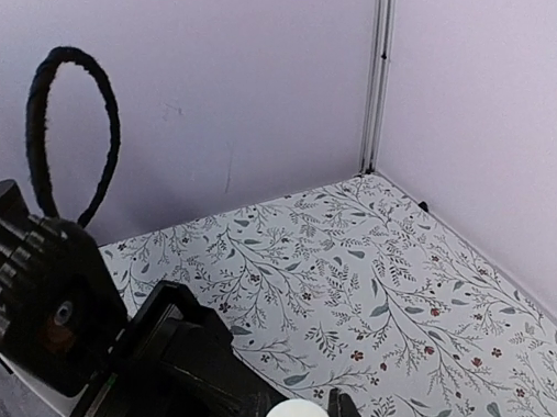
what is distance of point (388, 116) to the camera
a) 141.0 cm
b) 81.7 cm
b
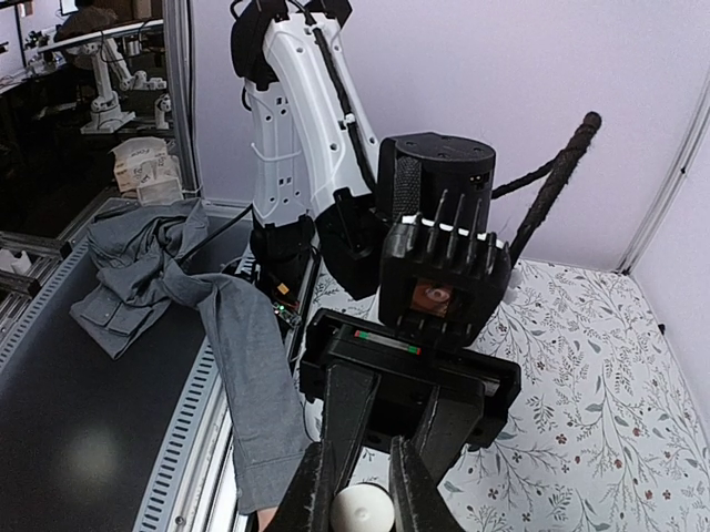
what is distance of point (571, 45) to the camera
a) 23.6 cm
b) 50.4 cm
b
